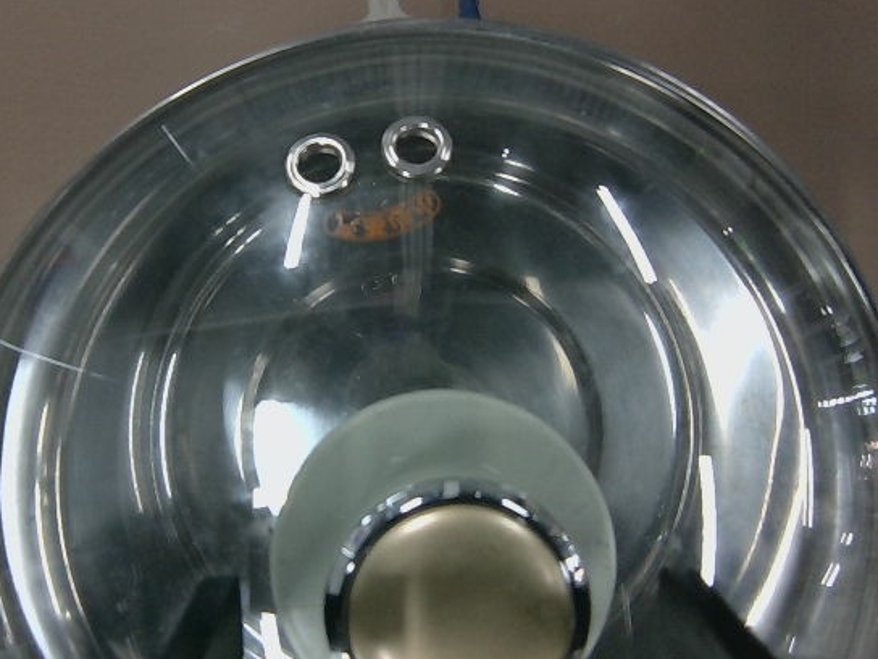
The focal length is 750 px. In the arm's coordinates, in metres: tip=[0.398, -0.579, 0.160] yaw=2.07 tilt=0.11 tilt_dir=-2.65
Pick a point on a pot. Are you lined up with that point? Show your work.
Pot: at (412, 414)
Going straight down, the gripper lands at: (445, 600)
Gap right in the image ≈ -0.007 m
Gap up in the image ≈ 0.041 m
Image right, in the arm's axes = (cos(yaw), sin(yaw)) = (cos(2.07), sin(2.07)) = (-0.479, 0.878)
Image up, in the arm's axes = (-sin(yaw), cos(yaw)) = (-0.878, -0.479)
Move = gap right × image right + gap up × image up = -0.007 × (-0.479, 0.878) + 0.041 × (-0.878, -0.479) = (-0.033, -0.026) m
New position = tip + move = (0.398, -0.579) + (-0.033, -0.026) = (0.365, -0.605) m
Length of the move = √((-0.033)² + (-0.026)²) = 0.042 m
Lined up (within 0.02 m)? 0.042 ≥ 0.02, so no
